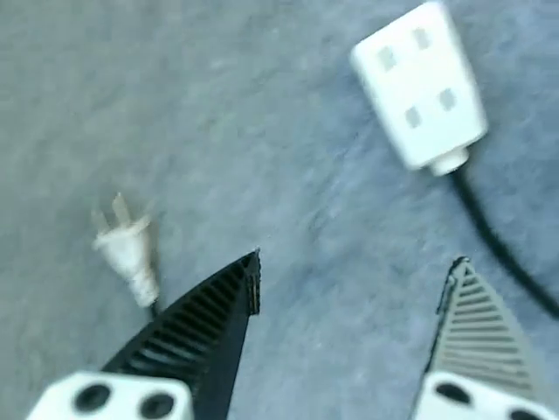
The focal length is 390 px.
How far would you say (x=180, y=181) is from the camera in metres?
0.173

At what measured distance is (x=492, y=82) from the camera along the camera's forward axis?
0.144 metres

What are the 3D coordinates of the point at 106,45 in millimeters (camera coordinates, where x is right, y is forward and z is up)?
(-71, 163, 68)

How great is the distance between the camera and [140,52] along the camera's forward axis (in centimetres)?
16.1

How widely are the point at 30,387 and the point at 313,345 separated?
0.555ft

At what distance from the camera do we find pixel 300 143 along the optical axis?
16.0 centimetres

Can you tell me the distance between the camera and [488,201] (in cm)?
15.5

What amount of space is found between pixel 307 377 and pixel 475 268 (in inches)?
3.65

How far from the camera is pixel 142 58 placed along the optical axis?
16.1cm

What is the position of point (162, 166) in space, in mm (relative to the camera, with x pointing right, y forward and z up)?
(-51, 173, 19)

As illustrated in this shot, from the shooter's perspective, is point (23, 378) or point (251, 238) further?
point (23, 378)

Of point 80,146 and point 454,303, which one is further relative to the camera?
point 80,146

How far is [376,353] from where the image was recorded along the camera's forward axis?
0.594ft

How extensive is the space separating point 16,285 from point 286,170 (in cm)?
15.6

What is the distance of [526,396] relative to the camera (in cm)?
7.6

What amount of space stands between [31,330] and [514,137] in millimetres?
248

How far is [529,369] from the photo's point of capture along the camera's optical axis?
0.082m

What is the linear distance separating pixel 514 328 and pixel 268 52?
0.407ft

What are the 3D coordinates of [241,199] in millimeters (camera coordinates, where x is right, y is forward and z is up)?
(-16, 171, 5)

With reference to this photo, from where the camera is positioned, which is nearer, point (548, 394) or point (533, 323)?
point (548, 394)

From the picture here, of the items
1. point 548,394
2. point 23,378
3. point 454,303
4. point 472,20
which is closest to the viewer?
point 548,394

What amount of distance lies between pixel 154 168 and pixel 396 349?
13.5 cm

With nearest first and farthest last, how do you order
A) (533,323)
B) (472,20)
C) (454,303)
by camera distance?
(454,303) < (472,20) < (533,323)
